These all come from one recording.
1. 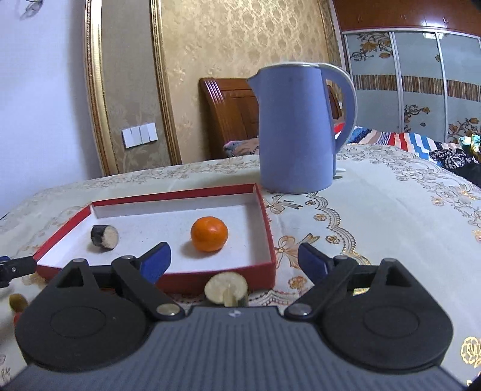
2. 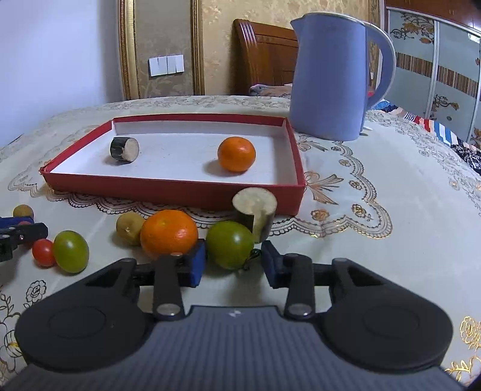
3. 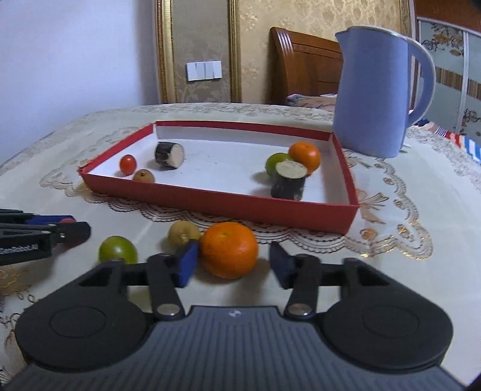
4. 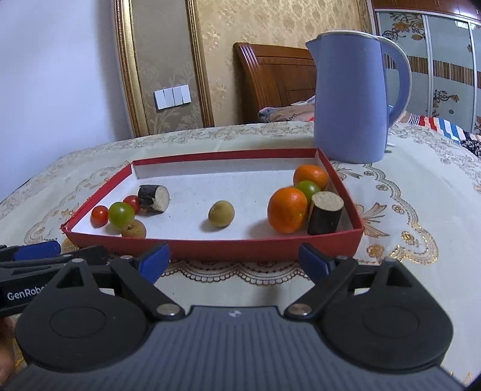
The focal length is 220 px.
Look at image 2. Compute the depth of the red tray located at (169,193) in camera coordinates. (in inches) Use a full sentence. In camera coordinates, the red tray located at (169,193) has a depth of 8.1 inches.
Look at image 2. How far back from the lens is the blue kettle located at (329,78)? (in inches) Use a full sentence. Along the camera's viewing axis, the blue kettle located at (329,78) is 12.7 inches out.
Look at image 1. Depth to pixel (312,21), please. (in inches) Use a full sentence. Pixel (312,21) appears at a camera distance of 77.7 inches.
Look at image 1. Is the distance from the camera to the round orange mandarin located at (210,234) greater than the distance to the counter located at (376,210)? no
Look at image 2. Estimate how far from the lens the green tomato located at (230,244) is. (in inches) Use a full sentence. The camera sees the green tomato located at (230,244) at a depth of 5.7 inches.
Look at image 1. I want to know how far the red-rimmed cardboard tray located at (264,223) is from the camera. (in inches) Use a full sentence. The photo places the red-rimmed cardboard tray located at (264,223) at a depth of 10.3 inches.
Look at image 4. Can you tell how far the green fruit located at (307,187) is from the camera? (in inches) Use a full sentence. Along the camera's viewing axis, the green fruit located at (307,187) is 9.2 inches out.
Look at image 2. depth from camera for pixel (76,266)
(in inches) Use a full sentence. From where the picture was taken, pixel (76,266) is about 5.5 inches away.
